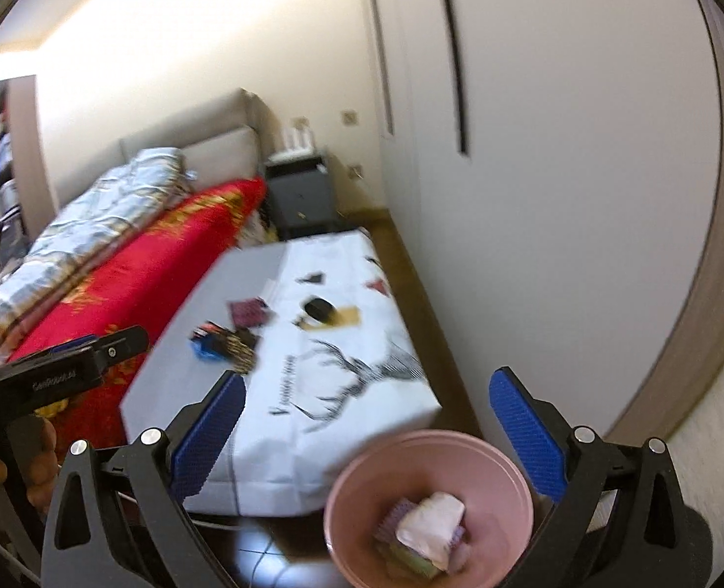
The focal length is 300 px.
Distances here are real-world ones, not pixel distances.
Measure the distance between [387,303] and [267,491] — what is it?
0.398 metres

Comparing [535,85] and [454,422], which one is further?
[454,422]

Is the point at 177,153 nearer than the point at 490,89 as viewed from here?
No

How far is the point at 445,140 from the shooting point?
1.870 ft

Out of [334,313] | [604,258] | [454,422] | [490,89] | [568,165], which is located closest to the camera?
[604,258]

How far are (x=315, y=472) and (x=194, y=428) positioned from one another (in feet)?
1.047

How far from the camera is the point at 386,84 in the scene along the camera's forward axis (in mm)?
1091

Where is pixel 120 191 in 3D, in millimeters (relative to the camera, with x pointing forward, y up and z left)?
(1069, 497, 1190)

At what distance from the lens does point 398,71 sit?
32.27 inches

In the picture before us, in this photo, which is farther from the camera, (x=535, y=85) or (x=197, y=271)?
(x=197, y=271)

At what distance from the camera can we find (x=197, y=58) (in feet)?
3.956

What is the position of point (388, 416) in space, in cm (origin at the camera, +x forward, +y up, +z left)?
(37.0, -16.0, -3.4)

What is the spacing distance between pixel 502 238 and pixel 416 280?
2.620 ft

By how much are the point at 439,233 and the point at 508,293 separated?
38.4 cm

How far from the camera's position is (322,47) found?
4.300ft

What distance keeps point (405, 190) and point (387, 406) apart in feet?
3.177

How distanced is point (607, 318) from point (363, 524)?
0.431 meters

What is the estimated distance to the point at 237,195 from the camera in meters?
1.173

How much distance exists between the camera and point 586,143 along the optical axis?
192 millimetres

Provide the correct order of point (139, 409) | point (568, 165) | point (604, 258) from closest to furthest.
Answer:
point (604, 258) < point (568, 165) < point (139, 409)

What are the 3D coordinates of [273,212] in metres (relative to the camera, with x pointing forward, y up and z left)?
(1.476, 0.417, 0.460)

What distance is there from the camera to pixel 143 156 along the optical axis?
115.7 cm

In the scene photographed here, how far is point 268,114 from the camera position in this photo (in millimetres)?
1497
